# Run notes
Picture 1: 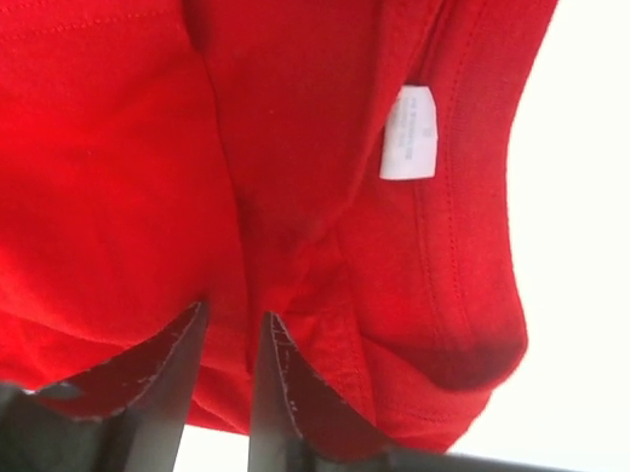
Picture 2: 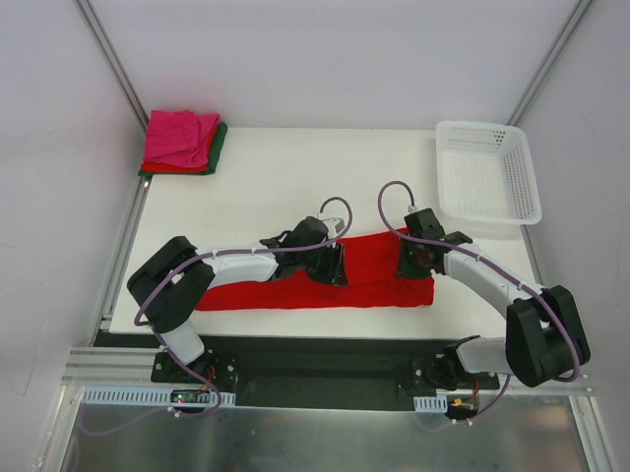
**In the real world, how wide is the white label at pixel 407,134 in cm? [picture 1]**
1.4

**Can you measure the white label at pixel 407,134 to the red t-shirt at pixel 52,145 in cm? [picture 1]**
10.8

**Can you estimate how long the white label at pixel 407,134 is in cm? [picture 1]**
2.4

